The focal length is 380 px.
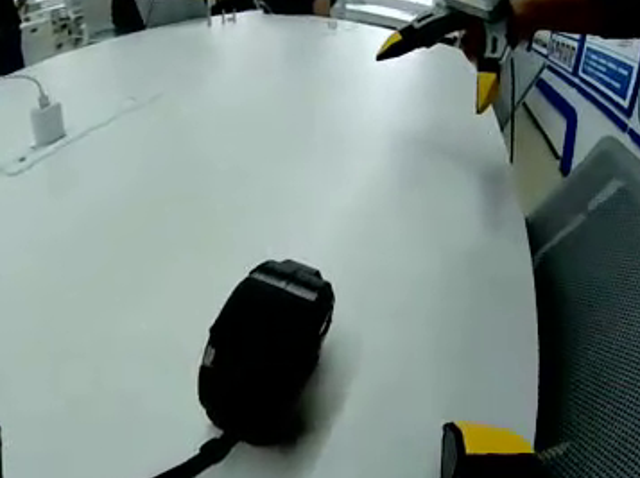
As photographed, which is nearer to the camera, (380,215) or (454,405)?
(454,405)

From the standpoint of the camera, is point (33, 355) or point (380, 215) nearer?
point (33, 355)

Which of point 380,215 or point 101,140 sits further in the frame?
point 101,140

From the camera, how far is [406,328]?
0.28 metres

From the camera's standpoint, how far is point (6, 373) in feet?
0.58

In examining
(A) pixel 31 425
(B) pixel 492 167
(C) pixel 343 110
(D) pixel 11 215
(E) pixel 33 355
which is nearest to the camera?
(A) pixel 31 425

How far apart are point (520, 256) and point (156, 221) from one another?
1.234 feet

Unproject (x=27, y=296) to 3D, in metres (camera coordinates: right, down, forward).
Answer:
(-0.224, 0.044, 0.228)

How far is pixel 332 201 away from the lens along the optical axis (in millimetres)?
387

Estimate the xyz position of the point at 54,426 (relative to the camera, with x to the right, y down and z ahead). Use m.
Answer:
(-0.151, 0.113, 0.162)

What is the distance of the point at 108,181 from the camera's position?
1.184 ft

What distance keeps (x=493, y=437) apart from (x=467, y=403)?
6.39 inches

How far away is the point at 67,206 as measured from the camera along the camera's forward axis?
1.043ft

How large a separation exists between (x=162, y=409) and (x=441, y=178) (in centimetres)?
41.7

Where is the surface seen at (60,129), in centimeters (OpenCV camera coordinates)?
(-34.1, -15.6, 40.8)

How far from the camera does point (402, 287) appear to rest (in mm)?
312

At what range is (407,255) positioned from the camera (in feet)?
1.13

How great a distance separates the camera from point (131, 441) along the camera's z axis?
17.2 centimetres

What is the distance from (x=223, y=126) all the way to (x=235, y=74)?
0.29 meters

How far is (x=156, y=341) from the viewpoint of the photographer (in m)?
0.23

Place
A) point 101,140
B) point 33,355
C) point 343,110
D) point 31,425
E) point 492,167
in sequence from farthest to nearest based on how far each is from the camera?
point 343,110
point 492,167
point 101,140
point 33,355
point 31,425

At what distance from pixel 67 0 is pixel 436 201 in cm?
600.3

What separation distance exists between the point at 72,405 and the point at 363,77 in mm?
828
